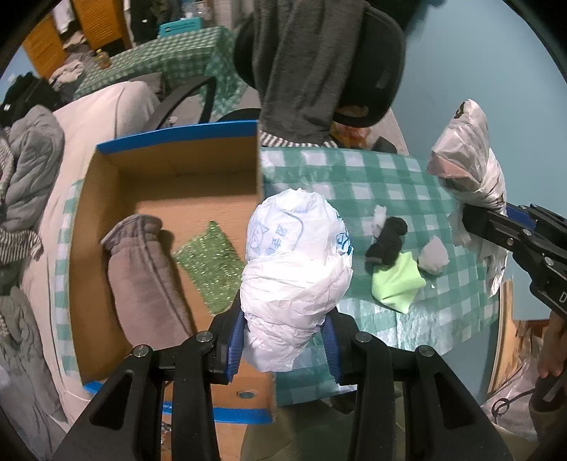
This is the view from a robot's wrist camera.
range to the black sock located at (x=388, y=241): 28.4 cm
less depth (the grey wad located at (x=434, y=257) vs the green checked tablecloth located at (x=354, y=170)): the grey wad
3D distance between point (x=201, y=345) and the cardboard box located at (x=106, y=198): 28.8 cm
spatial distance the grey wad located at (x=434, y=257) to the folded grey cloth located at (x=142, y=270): 41.8 cm
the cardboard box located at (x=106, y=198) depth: 23.1 cm
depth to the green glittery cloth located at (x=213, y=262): 26.8 cm
